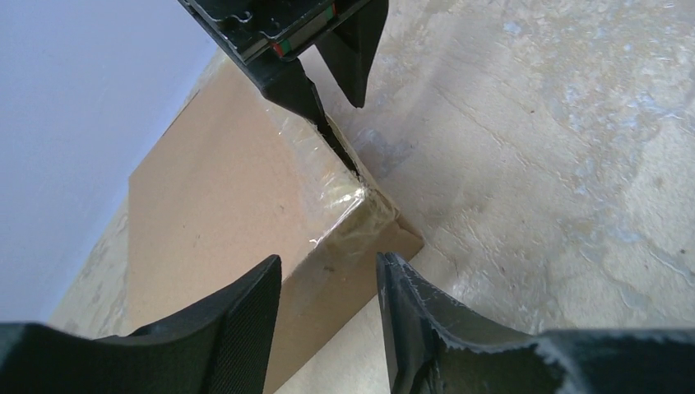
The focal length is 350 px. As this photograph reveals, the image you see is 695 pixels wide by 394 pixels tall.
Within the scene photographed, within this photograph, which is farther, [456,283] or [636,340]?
[456,283]

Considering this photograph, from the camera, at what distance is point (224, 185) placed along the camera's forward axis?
0.761 feet

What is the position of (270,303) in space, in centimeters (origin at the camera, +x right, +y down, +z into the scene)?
(-2.6, 3.6, 12.0)

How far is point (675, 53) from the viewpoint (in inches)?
6.37

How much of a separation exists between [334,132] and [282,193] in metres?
0.043

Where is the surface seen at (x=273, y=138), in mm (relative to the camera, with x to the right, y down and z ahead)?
(-46, -36, 219)

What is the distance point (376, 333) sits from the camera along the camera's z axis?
0.629 feet

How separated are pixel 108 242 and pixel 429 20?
0.503m

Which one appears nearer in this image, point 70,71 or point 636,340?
point 636,340

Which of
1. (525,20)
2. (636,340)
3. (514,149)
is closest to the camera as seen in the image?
(636,340)

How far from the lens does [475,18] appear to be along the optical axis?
251mm

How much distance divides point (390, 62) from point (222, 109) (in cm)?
14.1

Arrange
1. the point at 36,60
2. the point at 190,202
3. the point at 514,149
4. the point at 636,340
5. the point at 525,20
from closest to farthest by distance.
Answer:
1. the point at 636,340
2. the point at 514,149
3. the point at 525,20
4. the point at 190,202
5. the point at 36,60

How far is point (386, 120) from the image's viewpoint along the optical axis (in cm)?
26.0

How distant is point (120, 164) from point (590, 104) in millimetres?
614

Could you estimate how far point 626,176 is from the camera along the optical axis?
0.499 ft

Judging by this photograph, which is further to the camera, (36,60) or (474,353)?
(36,60)

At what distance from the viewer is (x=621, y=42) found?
17.9cm

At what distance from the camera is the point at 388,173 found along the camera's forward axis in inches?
9.31

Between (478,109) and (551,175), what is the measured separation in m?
0.064

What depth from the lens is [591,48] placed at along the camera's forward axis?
188 mm

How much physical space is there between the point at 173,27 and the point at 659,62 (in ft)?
2.028

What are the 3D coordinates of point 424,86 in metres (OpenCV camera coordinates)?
(0.055, -0.079, 0.252)
